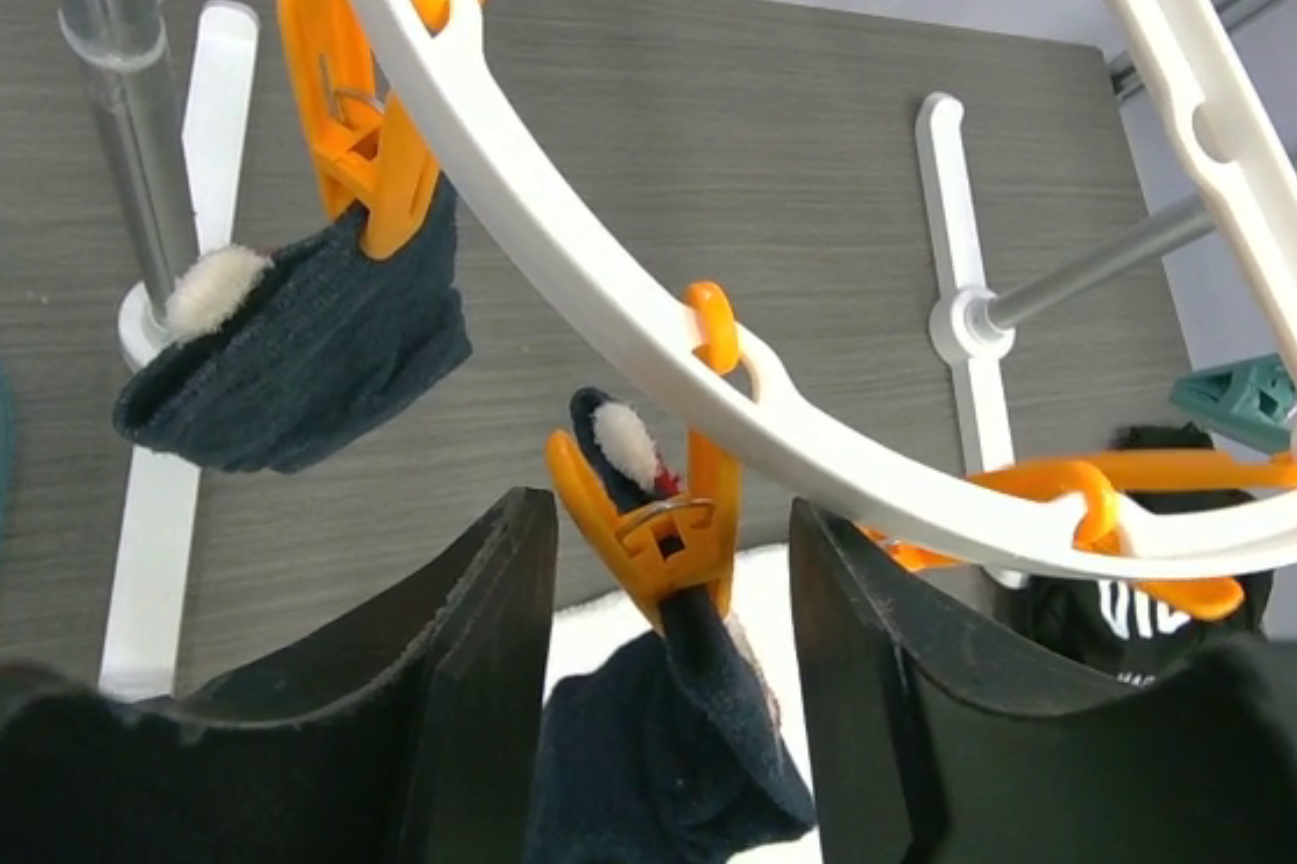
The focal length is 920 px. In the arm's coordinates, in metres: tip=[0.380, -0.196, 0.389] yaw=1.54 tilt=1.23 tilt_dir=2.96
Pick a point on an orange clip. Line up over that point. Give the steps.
Orange clip: at (699, 518)
Going straight down, the gripper lands at: (673, 512)
Error right in the image ≈ 0.003 m
Error up in the image ≈ -0.002 m
Image right, in the arm's axes = (cos(yaw), sin(yaw)) = (cos(1.54), sin(1.54)) = (0.031, 1.000)
Image up, in the arm's axes = (-sin(yaw), cos(yaw)) = (-1.000, 0.031)
Move = error right * image right + error up * image up = 0.003 * (0.031, 1.000) + (-0.002) * (-1.000, 0.031) = (0.002, 0.003) m
New position = tip + move = (0.380, -0.196) + (0.002, 0.003) = (0.382, -0.193) m
Distance to move = sqrt(0.002^2 + 0.003^2) = 0.004 m
Lined up already (within 0.02 m)? 0.004 < 0.02, so yes
